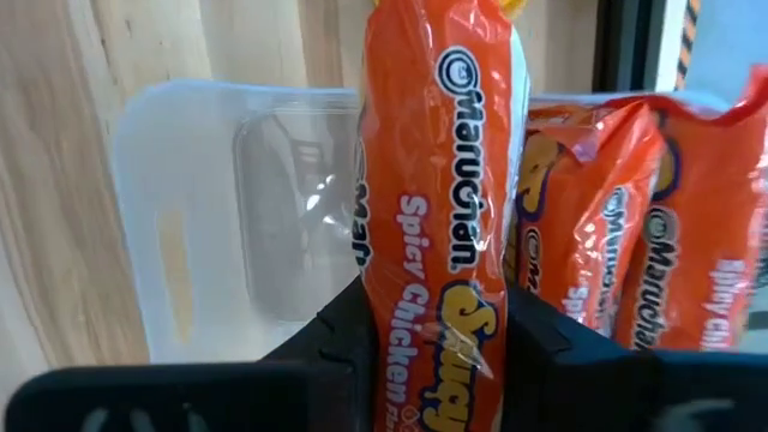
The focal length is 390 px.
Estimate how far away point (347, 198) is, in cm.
20.6
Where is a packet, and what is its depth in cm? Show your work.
Location: (447, 79)
Endpoints: (356, 209), (507, 221)
Apparent size = √((507 − 356)² + (221 − 209)²) = 151 px
Actual size ≈ 2.8 cm
Distance = focal length × actual size ÷ apparent size = 390 × 2.8 ÷ 151 = 7.2 cm
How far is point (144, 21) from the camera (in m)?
0.173
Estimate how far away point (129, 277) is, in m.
0.208
